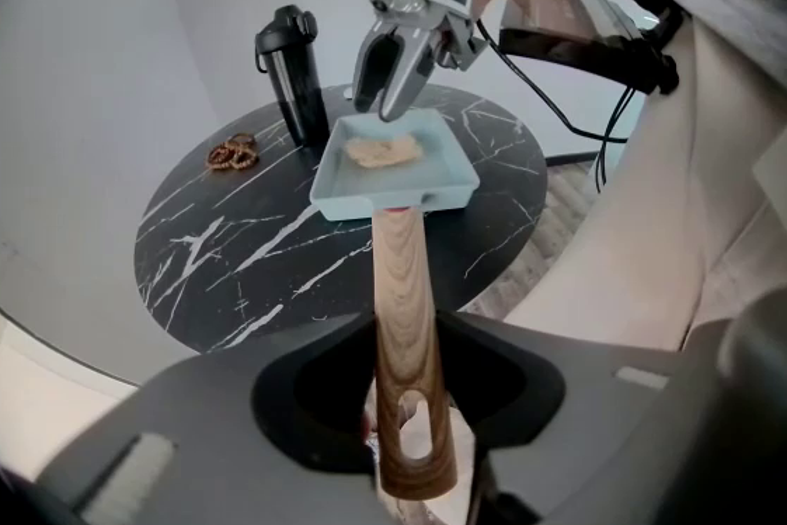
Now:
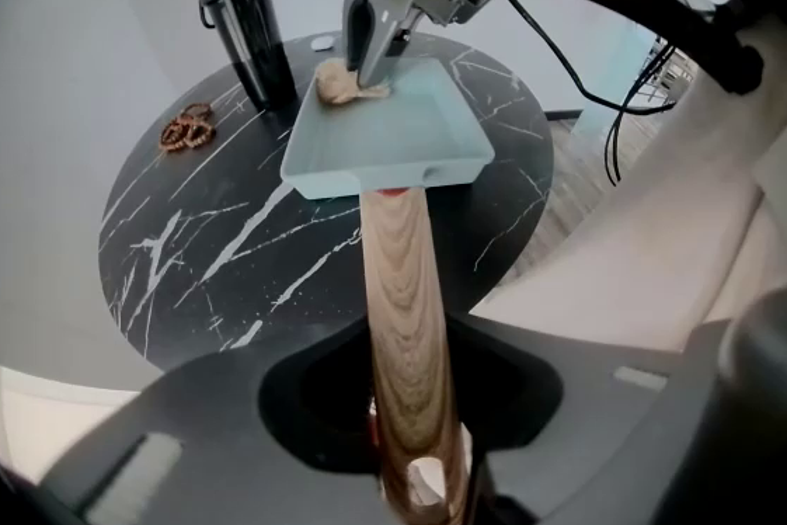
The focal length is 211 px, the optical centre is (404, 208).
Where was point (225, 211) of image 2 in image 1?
[263, 220]
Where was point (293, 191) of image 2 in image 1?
[319, 212]
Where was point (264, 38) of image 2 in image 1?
[305, 84]
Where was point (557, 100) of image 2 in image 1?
[572, 143]
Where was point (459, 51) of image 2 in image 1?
[471, 101]
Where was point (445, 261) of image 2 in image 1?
[440, 269]
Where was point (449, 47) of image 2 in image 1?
[462, 97]
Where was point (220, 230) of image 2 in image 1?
[257, 234]
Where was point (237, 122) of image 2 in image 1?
[278, 153]
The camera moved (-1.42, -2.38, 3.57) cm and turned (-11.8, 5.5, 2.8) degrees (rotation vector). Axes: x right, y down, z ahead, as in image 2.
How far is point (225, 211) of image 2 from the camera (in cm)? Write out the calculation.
Same point in image 1: (263, 220)
Lens distortion: too large to triangulate
Depth ≈ 16.7 cm
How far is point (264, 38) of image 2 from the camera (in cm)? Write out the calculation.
Same point in image 1: (305, 84)
Lens distortion: too large to triangulate
Depth ≈ 18.9 cm
